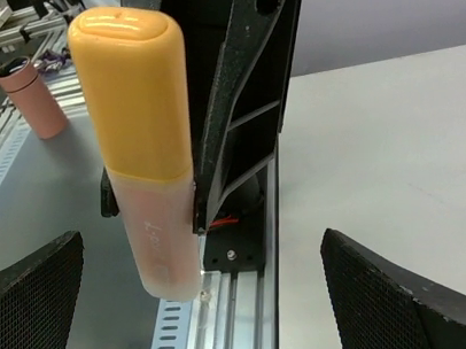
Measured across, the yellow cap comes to 0.022 metres.
